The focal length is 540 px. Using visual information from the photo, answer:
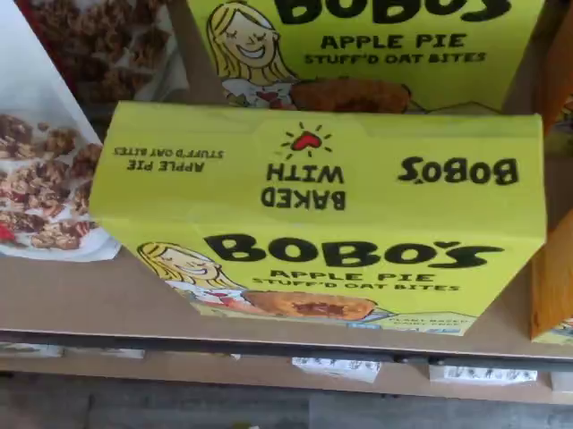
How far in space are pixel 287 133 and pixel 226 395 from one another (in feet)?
3.029

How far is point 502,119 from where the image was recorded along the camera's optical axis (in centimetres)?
18.6

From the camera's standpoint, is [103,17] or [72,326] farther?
[72,326]

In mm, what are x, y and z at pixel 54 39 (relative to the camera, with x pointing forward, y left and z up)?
(313, 138, 106)

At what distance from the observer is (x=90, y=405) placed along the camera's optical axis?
1.058 m

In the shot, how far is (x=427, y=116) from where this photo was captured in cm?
19.0

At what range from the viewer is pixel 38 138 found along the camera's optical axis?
25.4cm

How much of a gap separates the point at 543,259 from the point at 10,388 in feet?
3.646

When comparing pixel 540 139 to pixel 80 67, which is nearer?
pixel 540 139

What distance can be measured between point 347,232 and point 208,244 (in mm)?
55

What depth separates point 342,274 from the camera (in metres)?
0.218

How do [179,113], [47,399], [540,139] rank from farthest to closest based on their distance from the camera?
[47,399] > [179,113] > [540,139]

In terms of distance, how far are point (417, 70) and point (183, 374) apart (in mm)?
837

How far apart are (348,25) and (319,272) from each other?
11.3 centimetres

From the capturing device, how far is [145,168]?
195 mm

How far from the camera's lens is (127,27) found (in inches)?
12.61

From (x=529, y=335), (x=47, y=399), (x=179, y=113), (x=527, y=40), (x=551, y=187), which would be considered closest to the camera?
(x=179, y=113)

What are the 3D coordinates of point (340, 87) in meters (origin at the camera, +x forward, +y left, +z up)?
(0.290, -0.025, 0.074)

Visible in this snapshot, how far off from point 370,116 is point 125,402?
3.298ft

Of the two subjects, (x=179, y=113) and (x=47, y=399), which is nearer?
(x=179, y=113)

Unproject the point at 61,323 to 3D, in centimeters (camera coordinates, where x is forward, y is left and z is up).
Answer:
(34.2, 14.6, -6.2)

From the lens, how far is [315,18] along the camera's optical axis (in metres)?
0.243

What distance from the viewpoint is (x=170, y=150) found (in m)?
0.196
